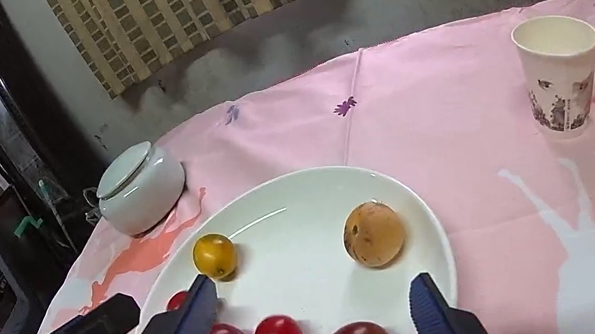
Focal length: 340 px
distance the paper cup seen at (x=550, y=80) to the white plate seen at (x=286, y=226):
25cm
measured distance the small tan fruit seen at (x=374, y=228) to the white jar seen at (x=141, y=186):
33cm
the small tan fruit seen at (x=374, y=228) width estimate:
4cm
